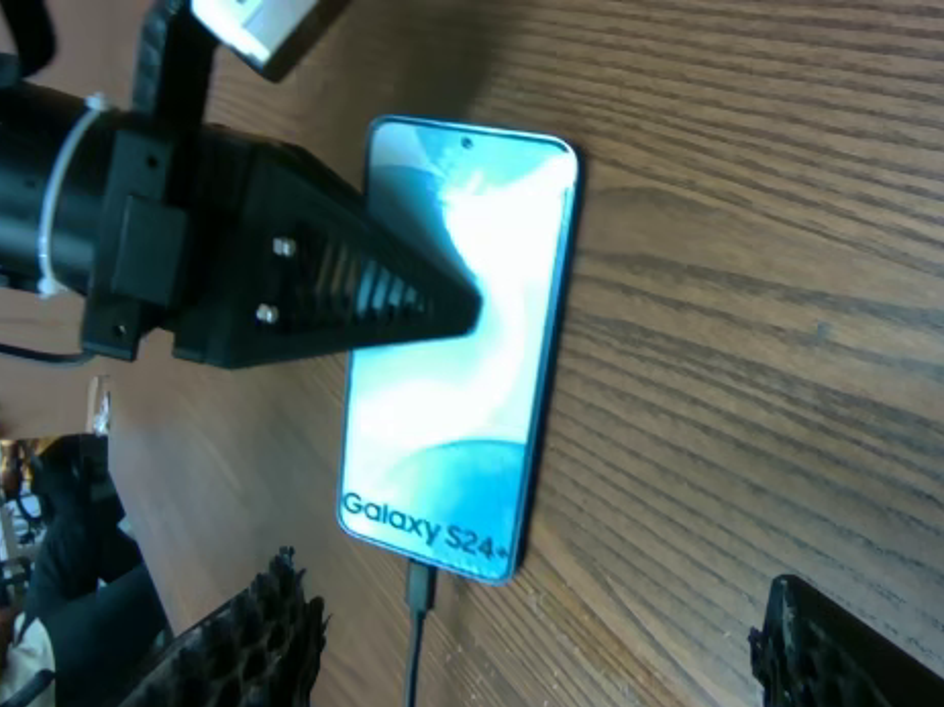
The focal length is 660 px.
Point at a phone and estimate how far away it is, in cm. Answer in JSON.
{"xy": [472, 186], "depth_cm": 22.6}
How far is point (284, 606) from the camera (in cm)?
8.0
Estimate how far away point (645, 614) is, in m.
0.203
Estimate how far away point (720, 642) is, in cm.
18.4
